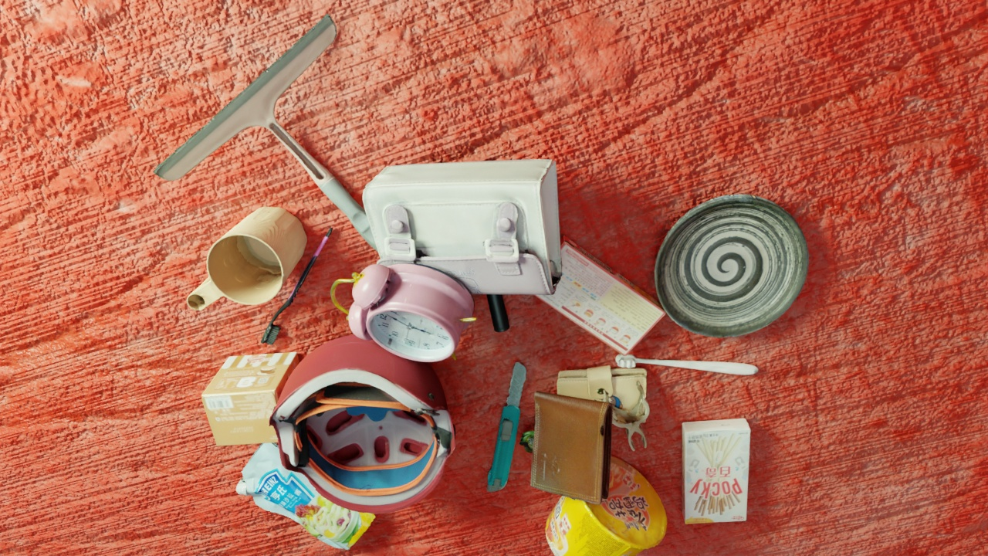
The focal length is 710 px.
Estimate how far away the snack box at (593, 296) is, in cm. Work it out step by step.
Opposite edges: (562, 244), (665, 316)
Real size ≈ 15.2 cm
Size in pixels = √((665 - 562)² + (316 - 244)²) = 126 px
Depth = focal length · real size / size in pixels = 710 · 15.2 / 126 = 85.7 cm
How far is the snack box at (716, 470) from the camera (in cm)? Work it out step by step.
Opposite edges: (715, 420), (718, 522)
Real size ≈ 13.9 cm
Size in pixels = √((718 - 715)² + (522 - 420)²) = 102 px
Depth = focal length · real size / size in pixels = 710 · 13.9 / 102 = 96.8 cm
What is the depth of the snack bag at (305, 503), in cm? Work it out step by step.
Opposite edges: (247, 462), (357, 540)
Real size ≈ 19.0 cm
Size in pixels = √((357 - 247)² + (540 - 462)²) = 135 px
Depth = focal length · real size / size in pixels = 710 · 19.0 / 135 = 99.9 cm
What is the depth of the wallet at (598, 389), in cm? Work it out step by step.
Opposite edges: (556, 390), (646, 396)
Real size ≈ 11.6 cm
Size in pixels = √((646 - 556)² + (396 - 390)²) = 90 px
Depth = focal length · real size / size in pixels = 710 · 11.6 / 90 = 91.5 cm
